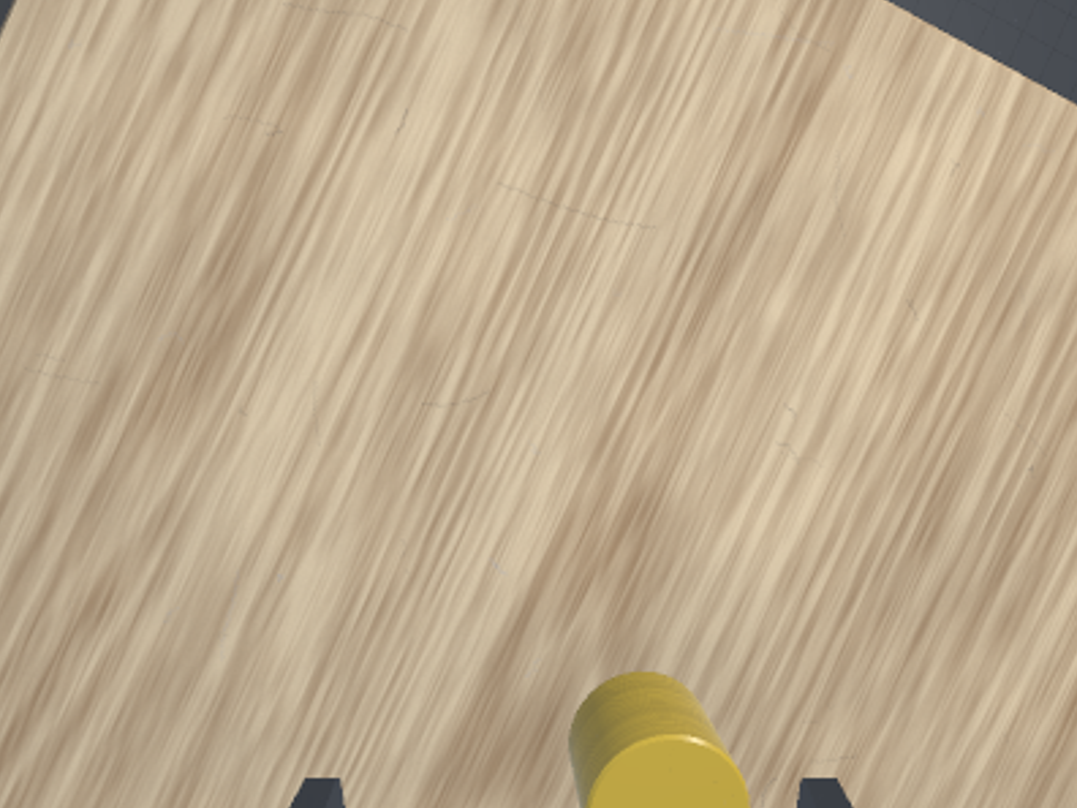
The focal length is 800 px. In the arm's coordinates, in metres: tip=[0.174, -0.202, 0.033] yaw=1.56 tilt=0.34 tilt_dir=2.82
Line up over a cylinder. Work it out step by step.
Cylinder: pixel (656, 787)
Going straight down, the gripper lands at: (535, 617)
Error right in the image ≈ 0.024 m
Error up in the image ≈ -0.027 m
Image right, in the arm's axes = (cos(yaw), sin(yaw)) = (cos(1.56), sin(1.56)) = (0.011, 1.000)
Image up, in the arm's axes = (-sin(yaw), cos(yaw)) = (-1.000, 0.011)
Move = error right × image right + error up × image up = 0.024 × (0.011, 1.000) + (-0.027) × (-1.000, 0.011) = (0.027, 0.024) m
Goal = tip + move = (0.174, -0.202) + (0.027, 0.024) = (0.201, -0.178) m
Length of the move = √(0.027² + 0.024²) = 0.036 m
Already lined up (within 0.02 m)? 0.036 ≥ 0.02, so no
